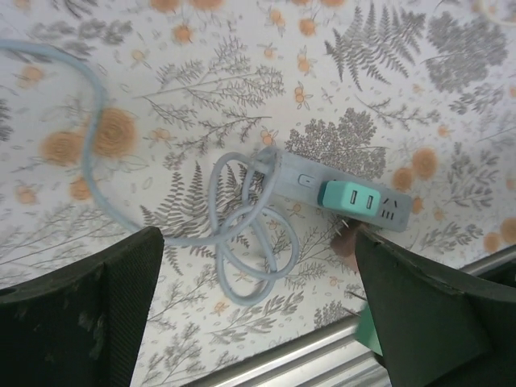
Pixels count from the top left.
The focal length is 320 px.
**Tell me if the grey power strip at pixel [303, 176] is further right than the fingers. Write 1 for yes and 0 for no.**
1

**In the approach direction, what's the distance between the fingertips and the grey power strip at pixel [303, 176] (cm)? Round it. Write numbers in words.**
Fourteen centimetres.

